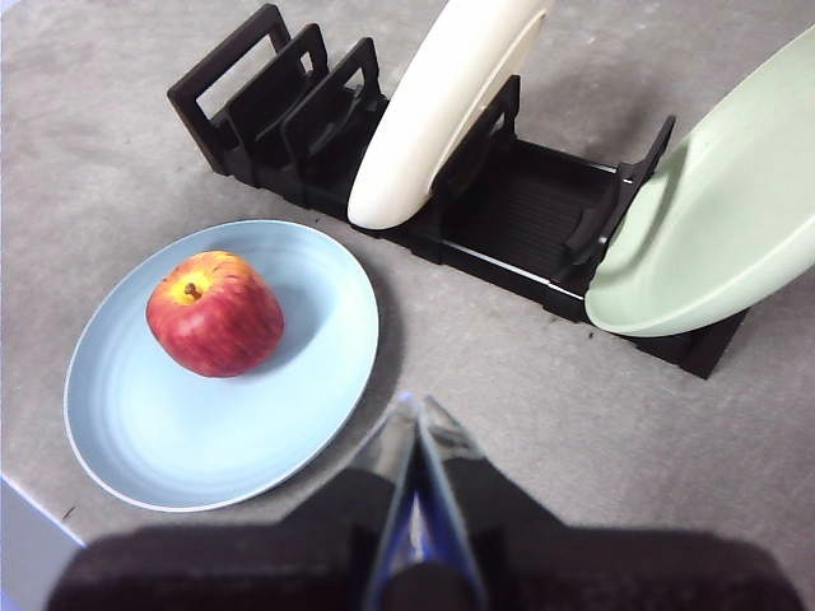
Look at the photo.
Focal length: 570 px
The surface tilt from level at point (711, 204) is 58 degrees.
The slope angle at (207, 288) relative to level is 2 degrees.
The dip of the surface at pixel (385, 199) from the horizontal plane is 69 degrees.
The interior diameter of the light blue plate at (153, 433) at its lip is 7.4 inches.
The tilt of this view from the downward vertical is 33 degrees.
